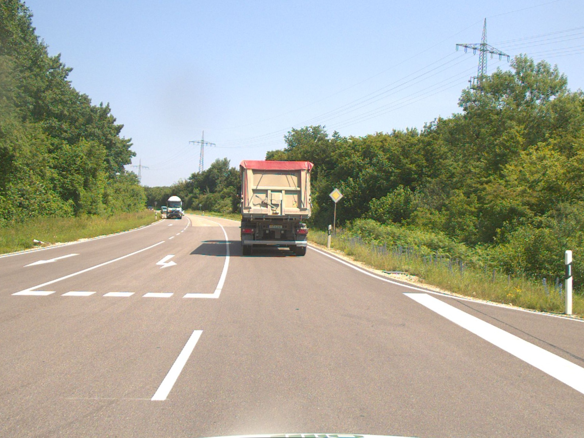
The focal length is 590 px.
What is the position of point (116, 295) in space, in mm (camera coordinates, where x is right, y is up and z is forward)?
(-3347, -1386, 11189)

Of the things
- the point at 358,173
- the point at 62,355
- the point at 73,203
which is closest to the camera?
the point at 62,355

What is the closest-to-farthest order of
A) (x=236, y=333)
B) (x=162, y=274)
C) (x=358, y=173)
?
(x=236, y=333) < (x=162, y=274) < (x=358, y=173)

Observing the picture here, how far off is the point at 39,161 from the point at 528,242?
34152mm

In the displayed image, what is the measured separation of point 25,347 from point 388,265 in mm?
13262

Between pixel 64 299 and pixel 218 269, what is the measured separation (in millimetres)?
6537

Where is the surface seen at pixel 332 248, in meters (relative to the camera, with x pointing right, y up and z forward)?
(1.94, -1.34, 28.45)

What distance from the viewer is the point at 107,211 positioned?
197 ft

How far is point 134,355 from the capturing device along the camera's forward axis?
6500 millimetres

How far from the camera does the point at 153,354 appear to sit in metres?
6.55

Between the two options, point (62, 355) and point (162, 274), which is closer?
point (62, 355)

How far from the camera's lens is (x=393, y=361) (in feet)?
21.3

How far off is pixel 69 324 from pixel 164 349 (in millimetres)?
2171

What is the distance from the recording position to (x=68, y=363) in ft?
20.1

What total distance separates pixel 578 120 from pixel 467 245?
14.7m

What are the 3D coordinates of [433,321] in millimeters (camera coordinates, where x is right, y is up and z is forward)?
(2169, -1503, 9087)

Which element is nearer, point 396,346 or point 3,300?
point 396,346

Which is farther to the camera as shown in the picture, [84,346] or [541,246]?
[541,246]

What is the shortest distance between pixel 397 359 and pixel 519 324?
3225 millimetres

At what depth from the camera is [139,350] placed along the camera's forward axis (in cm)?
675

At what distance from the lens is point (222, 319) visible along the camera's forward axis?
348 inches

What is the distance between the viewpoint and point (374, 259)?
20041 mm

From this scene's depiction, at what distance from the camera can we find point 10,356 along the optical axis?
643cm
